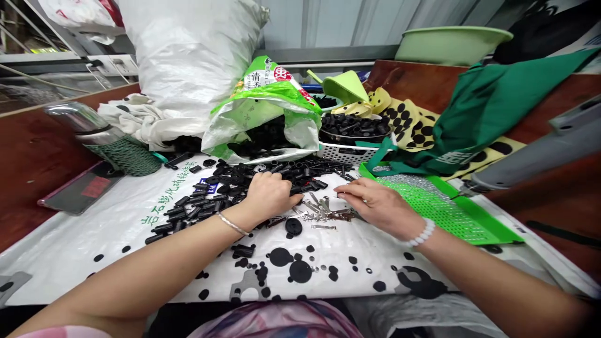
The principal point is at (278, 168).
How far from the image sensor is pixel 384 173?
376mm

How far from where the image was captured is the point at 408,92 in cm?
43.0

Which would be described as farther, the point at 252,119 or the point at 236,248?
the point at 252,119

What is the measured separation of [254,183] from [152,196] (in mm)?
288

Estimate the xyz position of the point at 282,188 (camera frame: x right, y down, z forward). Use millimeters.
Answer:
(6, 45, 243)

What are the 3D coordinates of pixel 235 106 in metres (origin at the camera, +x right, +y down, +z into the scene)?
(-0.079, -0.145, 0.260)

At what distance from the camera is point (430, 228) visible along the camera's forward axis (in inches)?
7.06

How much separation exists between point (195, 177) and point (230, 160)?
12.0 centimetres

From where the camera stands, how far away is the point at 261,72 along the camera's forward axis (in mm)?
373

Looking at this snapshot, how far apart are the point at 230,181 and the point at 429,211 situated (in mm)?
447

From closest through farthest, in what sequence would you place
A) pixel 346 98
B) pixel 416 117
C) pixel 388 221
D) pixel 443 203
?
pixel 388 221
pixel 443 203
pixel 416 117
pixel 346 98

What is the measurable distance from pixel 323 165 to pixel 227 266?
1.137 feet

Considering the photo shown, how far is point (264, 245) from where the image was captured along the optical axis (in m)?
0.26

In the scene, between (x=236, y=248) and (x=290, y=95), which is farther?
(x=290, y=95)

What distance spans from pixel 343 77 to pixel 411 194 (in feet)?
1.68

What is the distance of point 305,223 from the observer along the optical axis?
11.30 inches

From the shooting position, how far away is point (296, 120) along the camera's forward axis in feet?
1.09

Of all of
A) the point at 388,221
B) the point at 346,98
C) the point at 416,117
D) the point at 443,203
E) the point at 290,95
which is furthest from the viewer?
the point at 346,98

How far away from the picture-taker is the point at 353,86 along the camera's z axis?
0.48 m

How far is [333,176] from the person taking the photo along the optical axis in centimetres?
39.0

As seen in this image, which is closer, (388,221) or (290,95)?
(388,221)

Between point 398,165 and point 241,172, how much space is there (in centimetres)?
41.3

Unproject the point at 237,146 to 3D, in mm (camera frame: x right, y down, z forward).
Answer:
(-123, -83, 428)
